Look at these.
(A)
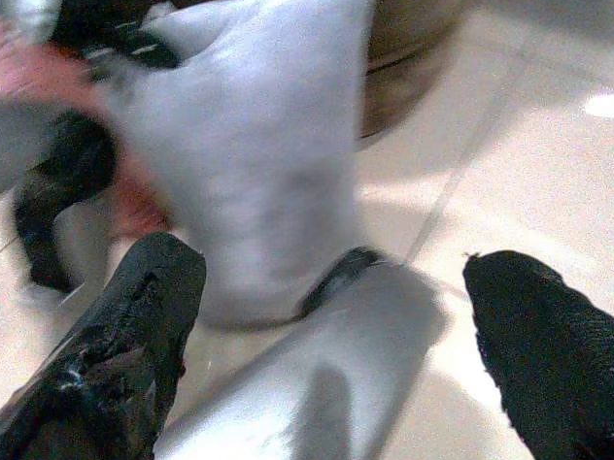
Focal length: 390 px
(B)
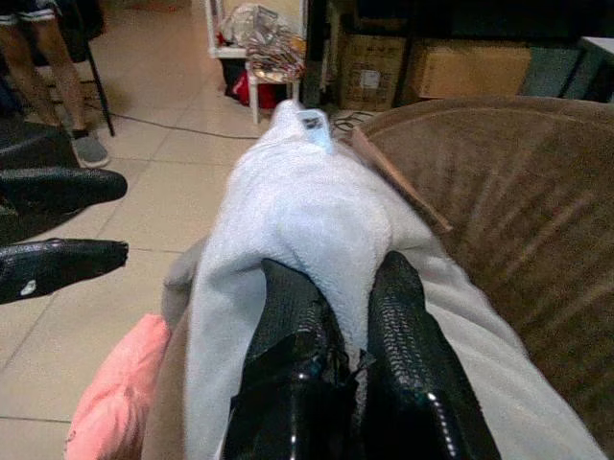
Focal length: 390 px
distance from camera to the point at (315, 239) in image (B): 7.6 cm
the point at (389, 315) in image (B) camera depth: 6.5 cm
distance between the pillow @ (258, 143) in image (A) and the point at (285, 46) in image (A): 8.5 cm
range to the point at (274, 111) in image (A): 34.5 cm
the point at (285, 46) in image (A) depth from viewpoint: 32.1 cm
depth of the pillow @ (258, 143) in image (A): 35.8 cm
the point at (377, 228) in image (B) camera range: 8.2 cm
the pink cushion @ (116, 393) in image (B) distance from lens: 57.6 cm
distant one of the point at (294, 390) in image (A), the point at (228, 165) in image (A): the point at (228, 165) in image (A)
